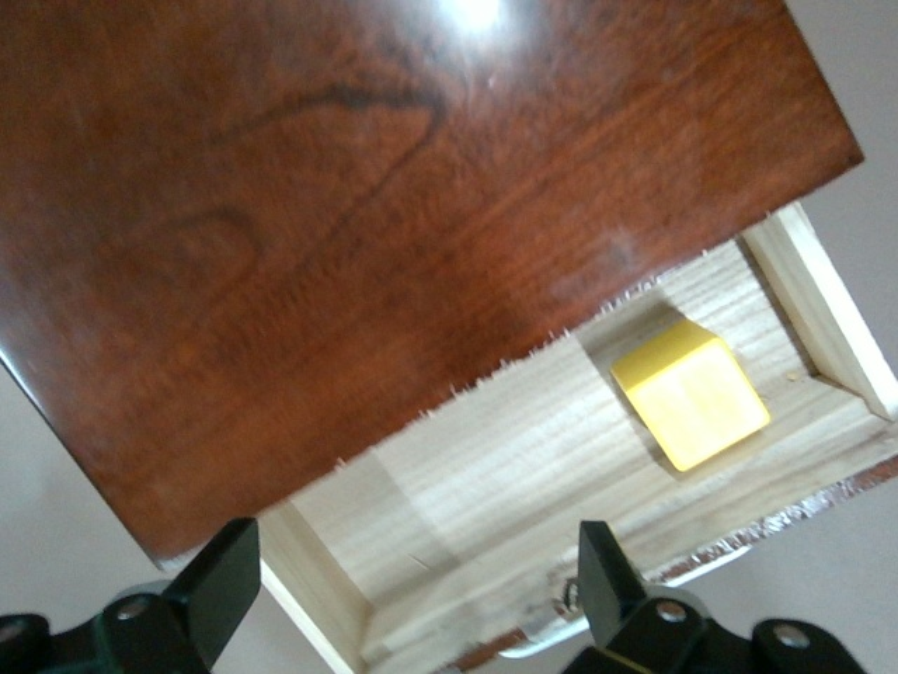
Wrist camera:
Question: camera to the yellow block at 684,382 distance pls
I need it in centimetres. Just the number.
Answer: 25.0

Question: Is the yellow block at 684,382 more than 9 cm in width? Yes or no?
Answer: No

